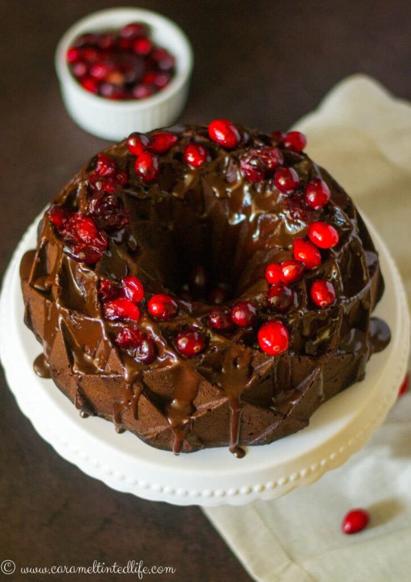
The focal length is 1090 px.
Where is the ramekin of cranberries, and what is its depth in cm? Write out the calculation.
Location: (124, 71)
Endpoints: (61, 83), (191, 58)
Span in pixels = sqrt((191 - 61)^2 + (83 - 58)^2) = 132 px
Real span: about 10.0 cm
Depth = focal length * real span / span in pixels = 1090 * 10.0 / 132 = 82.6 cm
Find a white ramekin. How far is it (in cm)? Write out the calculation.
Location: (127, 111)
Endpoints: (78, 124), (177, 26)
Span in pixels = sqrt((177 - 78)^2 + (124 - 26)^2) = 139 px
Real span: about 10.5 cm
Depth = focal length * real span / span in pixels = 1090 * 10.5 / 139 = 82.3 cm
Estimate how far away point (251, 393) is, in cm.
58.6
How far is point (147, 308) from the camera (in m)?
0.58
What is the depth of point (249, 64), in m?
0.89
